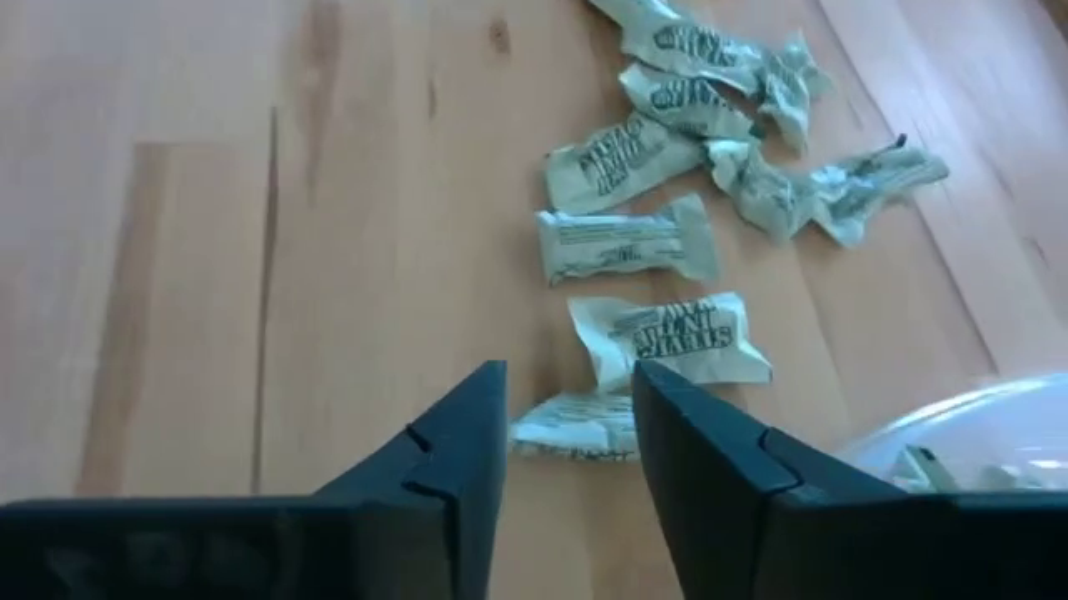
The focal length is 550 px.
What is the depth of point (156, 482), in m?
0.142
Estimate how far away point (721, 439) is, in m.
0.074
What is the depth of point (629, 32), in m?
0.208
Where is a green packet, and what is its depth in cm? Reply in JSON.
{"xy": [661, 240], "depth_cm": 17.0}
